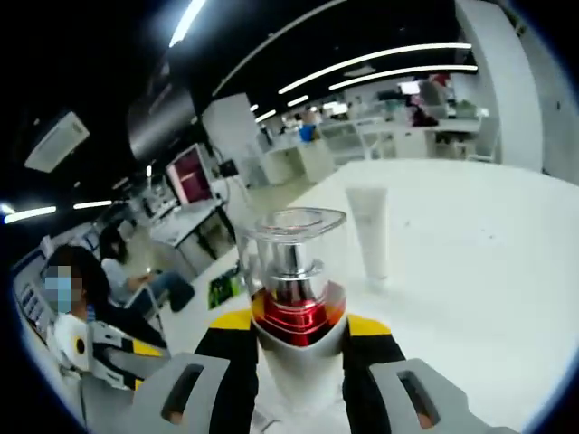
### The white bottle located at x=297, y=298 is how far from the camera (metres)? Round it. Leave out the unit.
0.07

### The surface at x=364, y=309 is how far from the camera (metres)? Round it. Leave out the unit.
0.29

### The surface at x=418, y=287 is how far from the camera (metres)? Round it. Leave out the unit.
0.27

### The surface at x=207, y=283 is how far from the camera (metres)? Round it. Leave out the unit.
0.49

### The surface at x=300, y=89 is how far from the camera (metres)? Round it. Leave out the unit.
4.11

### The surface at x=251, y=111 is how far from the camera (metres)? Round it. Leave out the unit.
3.99

